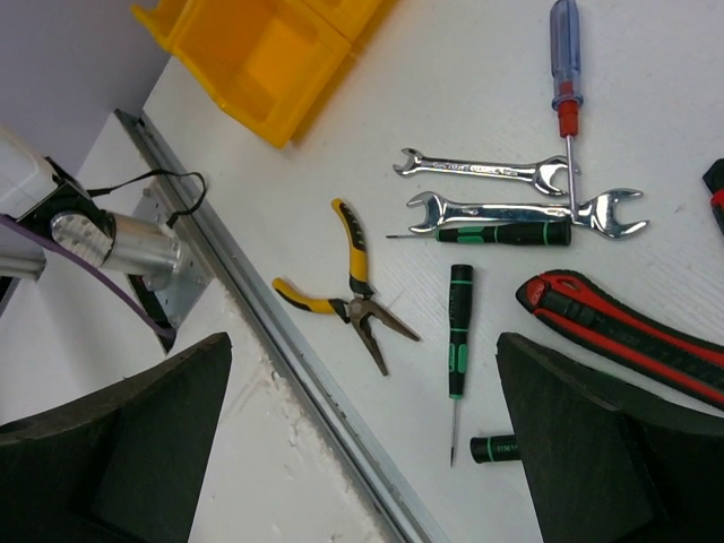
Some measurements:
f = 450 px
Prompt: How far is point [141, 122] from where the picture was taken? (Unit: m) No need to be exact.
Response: 0.65 m.

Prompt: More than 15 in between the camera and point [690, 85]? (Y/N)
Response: N.

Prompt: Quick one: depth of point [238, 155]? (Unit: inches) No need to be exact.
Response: 20 in.

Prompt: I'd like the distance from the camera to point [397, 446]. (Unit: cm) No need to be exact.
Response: 35 cm.

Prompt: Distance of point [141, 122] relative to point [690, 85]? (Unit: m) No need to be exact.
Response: 0.66 m.

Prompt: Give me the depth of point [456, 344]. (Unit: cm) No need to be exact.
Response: 32 cm.

